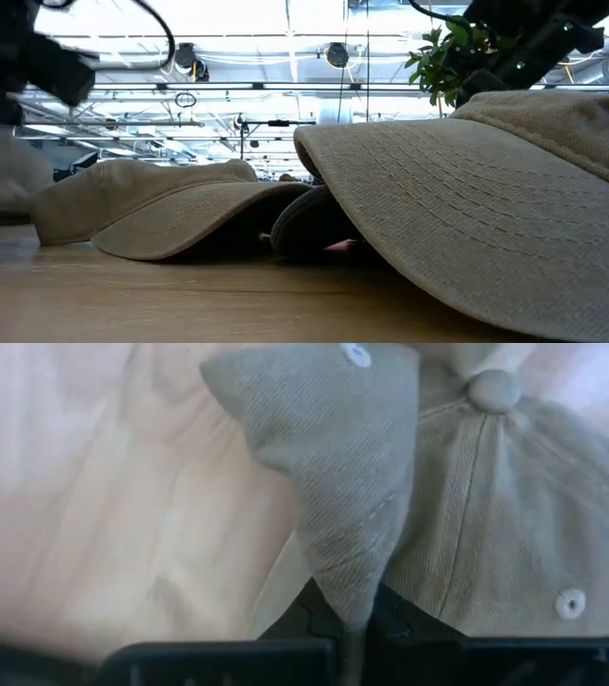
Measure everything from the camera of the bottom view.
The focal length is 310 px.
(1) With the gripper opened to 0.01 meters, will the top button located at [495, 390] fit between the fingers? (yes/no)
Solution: No
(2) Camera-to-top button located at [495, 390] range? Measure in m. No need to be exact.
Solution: 0.14
